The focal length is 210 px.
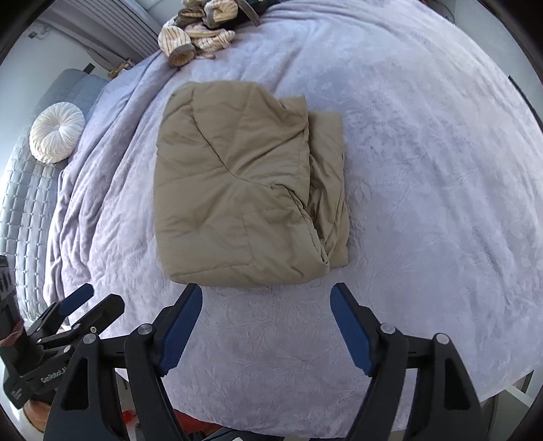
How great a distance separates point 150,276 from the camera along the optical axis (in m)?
0.396

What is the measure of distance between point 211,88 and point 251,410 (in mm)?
505

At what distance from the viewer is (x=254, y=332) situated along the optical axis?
0.289m

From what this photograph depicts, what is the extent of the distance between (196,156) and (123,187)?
446 millimetres

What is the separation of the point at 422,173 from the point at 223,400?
19.65 inches

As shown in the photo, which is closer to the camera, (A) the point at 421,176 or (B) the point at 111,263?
(A) the point at 421,176

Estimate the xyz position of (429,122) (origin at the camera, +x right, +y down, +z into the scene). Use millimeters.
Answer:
(287, -181, 272)

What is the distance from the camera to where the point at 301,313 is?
277 mm

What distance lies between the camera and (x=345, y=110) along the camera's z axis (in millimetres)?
335

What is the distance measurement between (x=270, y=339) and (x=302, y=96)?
0.357 metres

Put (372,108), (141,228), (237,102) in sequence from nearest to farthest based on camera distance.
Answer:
1. (237,102)
2. (372,108)
3. (141,228)

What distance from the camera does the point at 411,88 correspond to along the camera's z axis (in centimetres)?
29.6

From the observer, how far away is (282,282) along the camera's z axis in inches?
8.78

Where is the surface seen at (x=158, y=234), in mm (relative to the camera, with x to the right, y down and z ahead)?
(-165, 19, 278)

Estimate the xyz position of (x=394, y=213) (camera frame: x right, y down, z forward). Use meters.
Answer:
(0.178, -0.013, 0.271)

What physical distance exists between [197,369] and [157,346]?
0.334 metres

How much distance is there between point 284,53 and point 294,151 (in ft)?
1.305

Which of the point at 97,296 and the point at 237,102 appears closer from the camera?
the point at 237,102

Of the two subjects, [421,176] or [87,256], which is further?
[87,256]

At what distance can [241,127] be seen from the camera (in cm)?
25.3

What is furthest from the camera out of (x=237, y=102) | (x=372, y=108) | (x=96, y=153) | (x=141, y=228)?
(x=96, y=153)

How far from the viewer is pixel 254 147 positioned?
253 millimetres

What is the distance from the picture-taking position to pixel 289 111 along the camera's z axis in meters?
0.255
